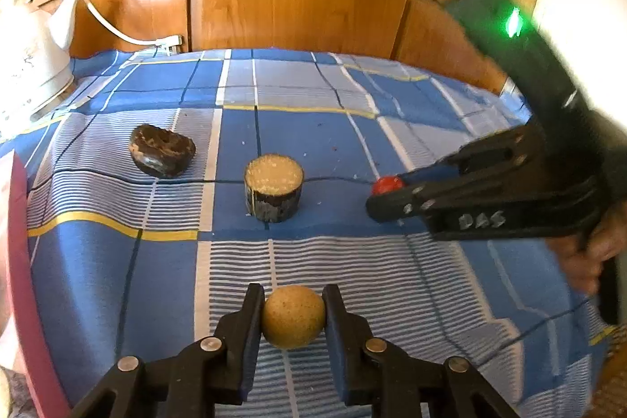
greater camera distance (the cut cylinder at (x=272, y=177), the cloth at (x=140, y=262)): the cut cylinder
the cut cylinder at (x=272, y=177) width estimate: 1.3 inches
